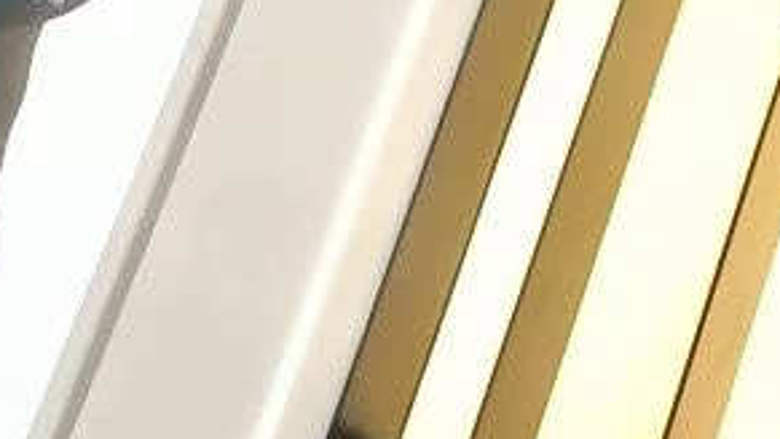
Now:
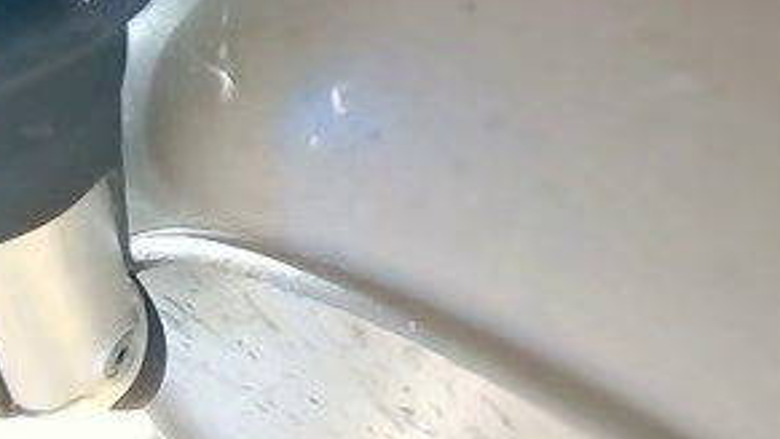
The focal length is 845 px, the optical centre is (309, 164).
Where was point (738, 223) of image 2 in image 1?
out of view
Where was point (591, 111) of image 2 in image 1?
out of view
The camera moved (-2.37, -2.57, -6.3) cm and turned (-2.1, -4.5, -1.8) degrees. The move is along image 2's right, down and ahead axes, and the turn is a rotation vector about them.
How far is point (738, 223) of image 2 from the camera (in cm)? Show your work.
In image 1: out of view, so can't triangulate
Depth: about 7.0 cm
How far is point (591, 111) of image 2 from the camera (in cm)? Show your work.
In image 1: out of view, so can't triangulate
Depth: about 7.5 cm
